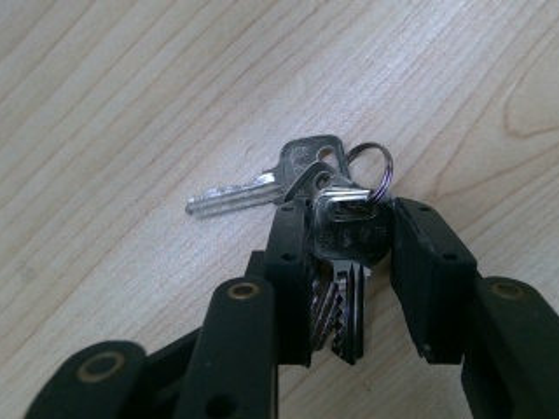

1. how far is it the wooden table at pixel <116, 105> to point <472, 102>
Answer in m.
approx. 0.111 m
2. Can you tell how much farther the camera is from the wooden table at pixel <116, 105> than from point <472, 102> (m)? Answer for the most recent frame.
approx. 0.020 m
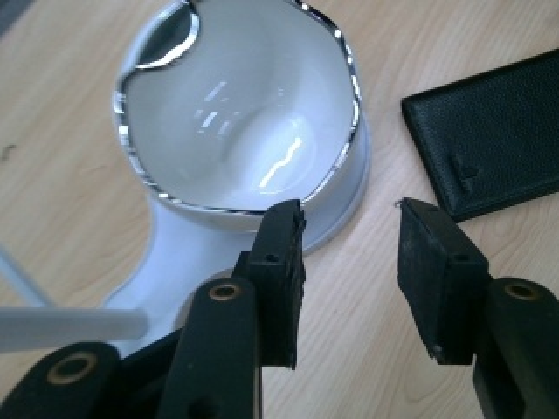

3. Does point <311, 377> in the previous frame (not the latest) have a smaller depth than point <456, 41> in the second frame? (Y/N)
Y
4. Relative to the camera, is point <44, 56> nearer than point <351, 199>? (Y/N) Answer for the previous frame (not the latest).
N
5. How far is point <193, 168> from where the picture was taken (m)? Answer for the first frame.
approx. 0.121 m
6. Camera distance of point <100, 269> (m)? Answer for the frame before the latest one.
approx. 0.126 m
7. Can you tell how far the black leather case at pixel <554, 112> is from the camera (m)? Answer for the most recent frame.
approx. 0.232 m
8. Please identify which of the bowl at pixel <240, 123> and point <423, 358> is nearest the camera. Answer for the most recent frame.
point <423, 358>
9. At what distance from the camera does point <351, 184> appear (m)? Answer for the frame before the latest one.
approx. 0.093 m
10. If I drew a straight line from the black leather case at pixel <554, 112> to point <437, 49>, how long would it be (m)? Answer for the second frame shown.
approx. 0.095 m
